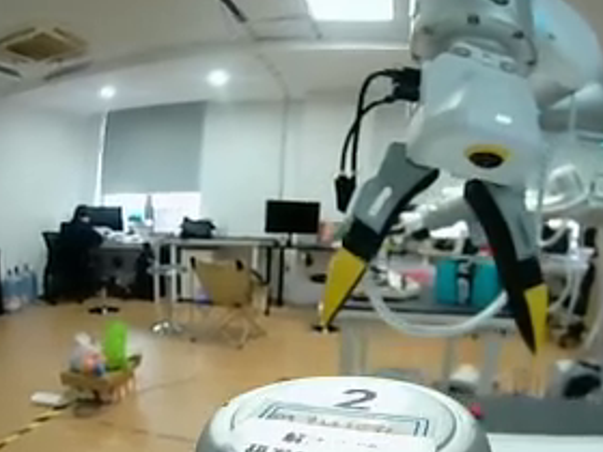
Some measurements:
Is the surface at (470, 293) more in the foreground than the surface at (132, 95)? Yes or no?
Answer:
yes
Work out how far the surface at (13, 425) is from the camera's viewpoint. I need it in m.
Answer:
1.88 meters
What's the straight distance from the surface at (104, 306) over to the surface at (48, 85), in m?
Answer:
2.54 meters
